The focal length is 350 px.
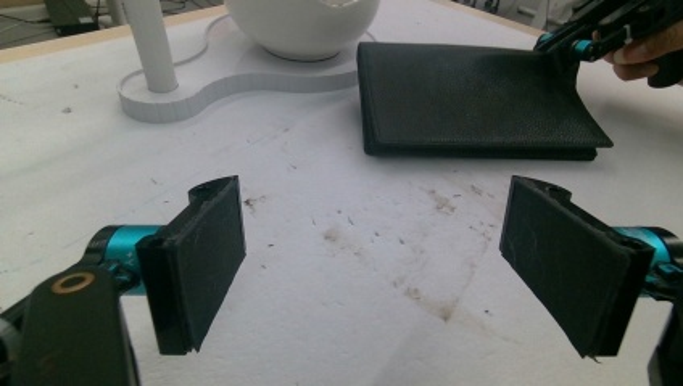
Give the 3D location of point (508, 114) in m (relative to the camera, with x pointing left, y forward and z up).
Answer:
(-0.129, 0.271, 0.061)

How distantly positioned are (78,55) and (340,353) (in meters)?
0.324

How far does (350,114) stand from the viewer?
27.8 cm

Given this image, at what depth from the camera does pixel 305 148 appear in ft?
0.790

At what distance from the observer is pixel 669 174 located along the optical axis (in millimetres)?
278

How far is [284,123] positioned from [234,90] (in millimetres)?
55

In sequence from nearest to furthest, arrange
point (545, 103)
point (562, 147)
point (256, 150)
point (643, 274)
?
point (643, 274), point (256, 150), point (562, 147), point (545, 103)

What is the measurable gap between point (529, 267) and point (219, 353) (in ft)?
0.387

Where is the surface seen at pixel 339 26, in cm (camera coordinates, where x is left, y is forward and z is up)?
(0.2, 27.2, 13.0)

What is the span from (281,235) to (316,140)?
88mm

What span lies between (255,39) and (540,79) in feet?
0.807

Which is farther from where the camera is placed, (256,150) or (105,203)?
(256,150)

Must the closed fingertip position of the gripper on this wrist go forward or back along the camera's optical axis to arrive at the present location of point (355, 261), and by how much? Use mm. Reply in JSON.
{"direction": "forward", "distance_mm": 66}

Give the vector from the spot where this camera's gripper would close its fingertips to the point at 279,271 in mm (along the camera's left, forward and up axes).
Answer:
(40, 56, -30)

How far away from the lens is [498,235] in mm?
206

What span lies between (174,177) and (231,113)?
7.6cm

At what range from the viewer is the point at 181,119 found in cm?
24.5

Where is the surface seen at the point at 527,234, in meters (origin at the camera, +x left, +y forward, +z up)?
(-0.051, 0.095, -0.011)

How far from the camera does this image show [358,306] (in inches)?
6.38

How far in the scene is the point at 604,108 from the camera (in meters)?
0.349

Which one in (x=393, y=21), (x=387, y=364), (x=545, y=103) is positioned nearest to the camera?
(x=387, y=364)

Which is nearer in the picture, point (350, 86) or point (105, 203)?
point (105, 203)

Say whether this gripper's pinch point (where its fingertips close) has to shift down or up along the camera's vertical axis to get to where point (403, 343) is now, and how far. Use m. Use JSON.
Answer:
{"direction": "down", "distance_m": 0.058}

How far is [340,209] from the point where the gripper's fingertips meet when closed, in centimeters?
9.1

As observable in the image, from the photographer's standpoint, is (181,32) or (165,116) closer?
(165,116)

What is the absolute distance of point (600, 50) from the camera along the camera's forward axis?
0.281 metres

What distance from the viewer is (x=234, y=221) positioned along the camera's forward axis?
9.8cm
